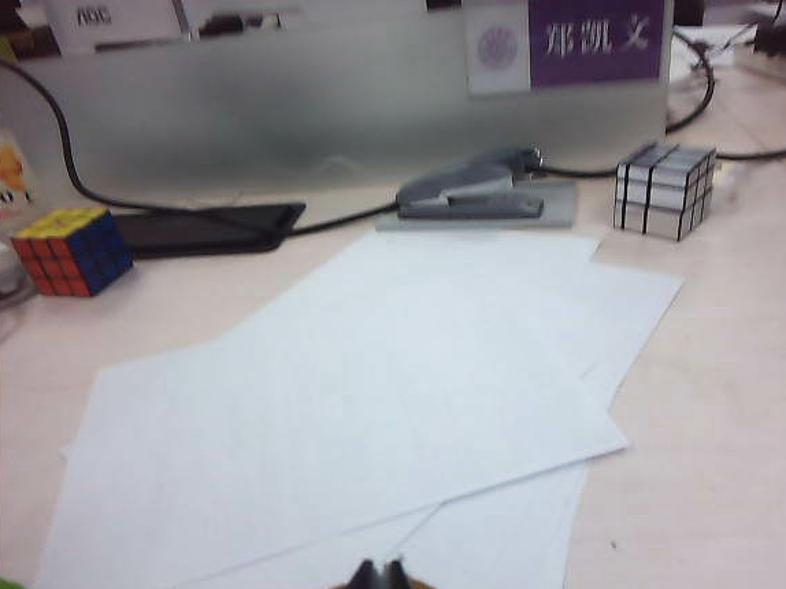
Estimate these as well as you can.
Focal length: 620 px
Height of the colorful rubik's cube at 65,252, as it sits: 6 cm
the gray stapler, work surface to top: 5 cm
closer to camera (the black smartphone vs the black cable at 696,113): the black smartphone
